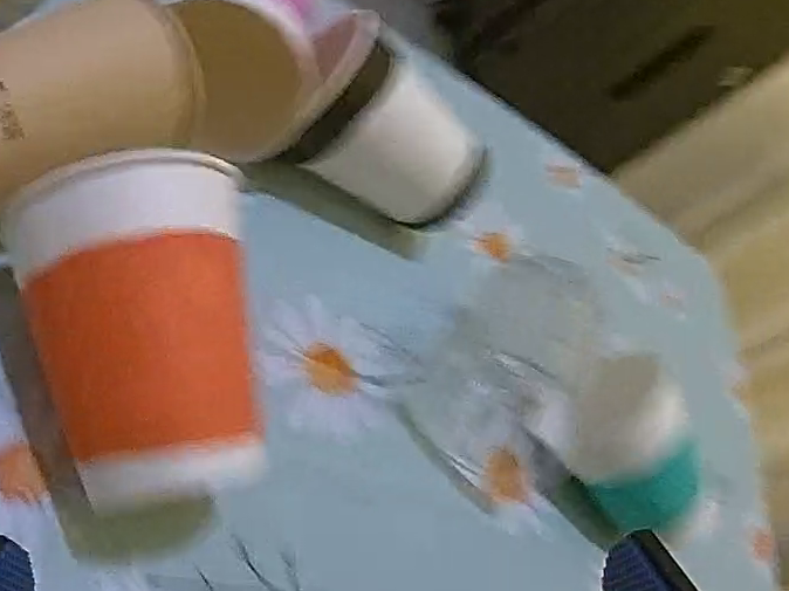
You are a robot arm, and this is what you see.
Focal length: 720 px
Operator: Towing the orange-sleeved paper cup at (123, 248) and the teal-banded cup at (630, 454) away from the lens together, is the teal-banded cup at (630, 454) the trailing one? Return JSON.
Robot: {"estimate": "no"}
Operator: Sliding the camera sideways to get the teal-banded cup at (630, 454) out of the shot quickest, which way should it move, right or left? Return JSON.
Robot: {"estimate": "left"}
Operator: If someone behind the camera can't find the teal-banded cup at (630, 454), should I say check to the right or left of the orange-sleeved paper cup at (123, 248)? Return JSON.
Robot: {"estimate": "right"}
